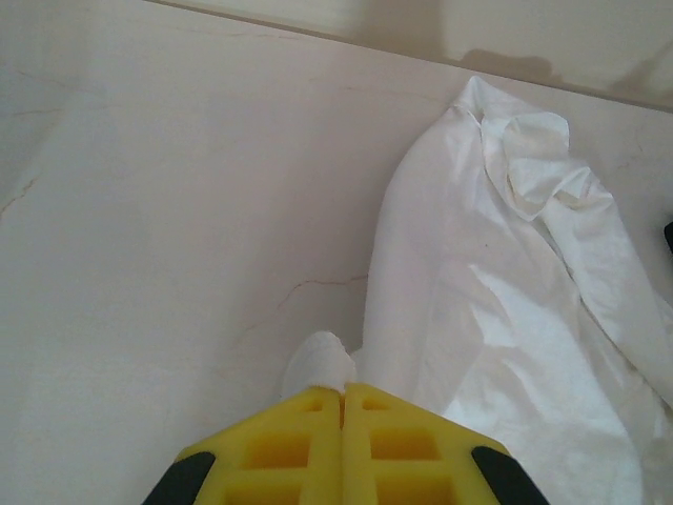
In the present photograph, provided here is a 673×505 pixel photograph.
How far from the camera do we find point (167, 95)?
0.363m

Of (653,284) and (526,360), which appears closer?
(526,360)

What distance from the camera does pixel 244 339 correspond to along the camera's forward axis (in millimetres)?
294

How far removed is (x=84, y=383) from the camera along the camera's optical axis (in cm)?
25.5

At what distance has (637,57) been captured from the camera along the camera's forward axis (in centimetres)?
53.3

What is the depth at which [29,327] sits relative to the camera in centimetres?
25.9

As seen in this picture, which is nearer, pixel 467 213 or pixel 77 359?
pixel 77 359

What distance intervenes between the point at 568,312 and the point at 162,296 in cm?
32.8

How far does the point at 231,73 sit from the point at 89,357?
0.278 metres

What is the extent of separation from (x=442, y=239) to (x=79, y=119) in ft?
1.029

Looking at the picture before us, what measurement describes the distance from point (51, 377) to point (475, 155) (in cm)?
39.1

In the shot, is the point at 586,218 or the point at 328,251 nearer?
the point at 328,251

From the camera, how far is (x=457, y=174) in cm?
39.3

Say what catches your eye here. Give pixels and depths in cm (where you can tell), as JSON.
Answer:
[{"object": "t-shirt", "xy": [321, 363]}, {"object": "cloth", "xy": [505, 305], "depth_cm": 33.5}]

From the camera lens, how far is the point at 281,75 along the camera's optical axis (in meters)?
0.410

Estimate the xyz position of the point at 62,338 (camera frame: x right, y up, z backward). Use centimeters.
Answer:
(-17.6, -5.5, -26.2)

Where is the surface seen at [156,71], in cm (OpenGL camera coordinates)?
(-16.3, 16.3, -37.0)

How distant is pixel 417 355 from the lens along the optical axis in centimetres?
29.5
